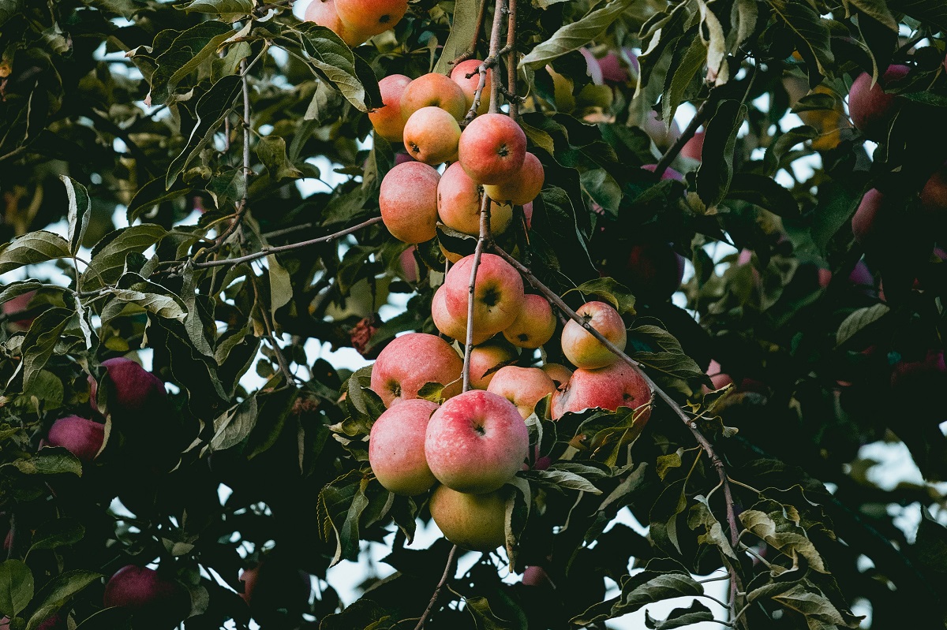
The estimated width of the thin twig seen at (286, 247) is 0.005 meters.
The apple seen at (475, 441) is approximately 0.069 meters in width.
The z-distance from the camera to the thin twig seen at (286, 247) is 1.051 meters.
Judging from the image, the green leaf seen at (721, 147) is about 0.086 meters long.
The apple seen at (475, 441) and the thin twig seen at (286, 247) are 0.283 meters apart.
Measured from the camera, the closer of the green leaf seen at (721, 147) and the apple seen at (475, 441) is the apple.
